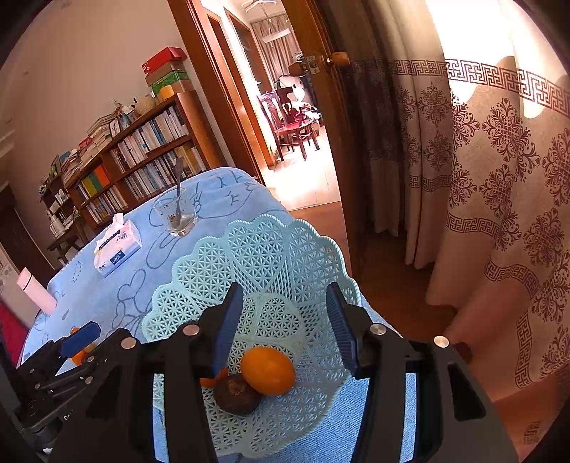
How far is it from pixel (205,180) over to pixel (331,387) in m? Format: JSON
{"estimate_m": 0.498}
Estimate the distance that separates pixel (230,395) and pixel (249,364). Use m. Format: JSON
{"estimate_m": 0.033}
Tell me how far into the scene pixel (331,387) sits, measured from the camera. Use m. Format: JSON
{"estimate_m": 0.101}
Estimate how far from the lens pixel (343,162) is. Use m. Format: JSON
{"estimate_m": 0.630}
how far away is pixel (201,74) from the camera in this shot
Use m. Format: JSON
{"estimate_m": 1.012}
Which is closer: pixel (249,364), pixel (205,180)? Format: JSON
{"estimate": "pixel (249,364)"}
